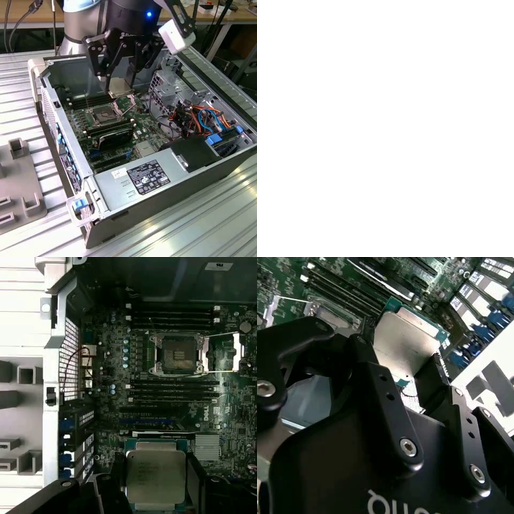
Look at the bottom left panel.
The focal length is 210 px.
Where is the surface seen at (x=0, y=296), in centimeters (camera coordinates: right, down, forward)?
(-23.2, -16.2, 40.3)

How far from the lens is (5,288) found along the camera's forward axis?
0.40 meters

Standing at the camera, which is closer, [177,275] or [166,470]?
[166,470]

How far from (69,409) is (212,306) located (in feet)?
0.95

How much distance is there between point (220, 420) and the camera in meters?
0.36

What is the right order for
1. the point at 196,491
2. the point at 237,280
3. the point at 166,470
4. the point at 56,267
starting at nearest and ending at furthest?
the point at 196,491, the point at 166,470, the point at 56,267, the point at 237,280

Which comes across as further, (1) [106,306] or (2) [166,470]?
(1) [106,306]

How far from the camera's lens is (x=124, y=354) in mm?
373

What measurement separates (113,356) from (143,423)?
0.13 meters

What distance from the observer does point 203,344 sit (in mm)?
355

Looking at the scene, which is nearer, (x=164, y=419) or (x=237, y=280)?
(x=237, y=280)

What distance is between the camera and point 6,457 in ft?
1.30

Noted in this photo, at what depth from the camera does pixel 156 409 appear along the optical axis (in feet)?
1.21

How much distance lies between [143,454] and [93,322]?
0.937 ft

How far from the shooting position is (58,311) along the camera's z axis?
24.1cm

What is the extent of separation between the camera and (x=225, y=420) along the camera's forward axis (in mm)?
360

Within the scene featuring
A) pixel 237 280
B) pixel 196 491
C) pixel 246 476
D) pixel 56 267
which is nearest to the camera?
pixel 196 491

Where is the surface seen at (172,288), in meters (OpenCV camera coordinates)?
(0.068, -0.149, 0.324)

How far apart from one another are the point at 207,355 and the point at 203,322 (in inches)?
2.26

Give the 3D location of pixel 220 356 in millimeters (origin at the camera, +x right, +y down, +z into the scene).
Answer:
(162, -51, 362)

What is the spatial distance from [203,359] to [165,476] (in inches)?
10.07

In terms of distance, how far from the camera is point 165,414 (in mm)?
367

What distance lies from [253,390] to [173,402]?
0.14 meters
